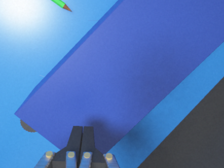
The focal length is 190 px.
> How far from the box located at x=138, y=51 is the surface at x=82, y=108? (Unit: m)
0.082
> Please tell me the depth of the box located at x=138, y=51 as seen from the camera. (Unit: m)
0.190
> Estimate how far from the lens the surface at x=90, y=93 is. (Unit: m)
0.192
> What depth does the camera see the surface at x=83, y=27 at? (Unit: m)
0.267
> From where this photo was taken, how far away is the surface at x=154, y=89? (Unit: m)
0.204
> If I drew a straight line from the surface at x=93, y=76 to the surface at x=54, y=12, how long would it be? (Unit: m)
0.131
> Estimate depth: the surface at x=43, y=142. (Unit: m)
0.303
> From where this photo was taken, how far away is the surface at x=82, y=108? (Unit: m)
0.194
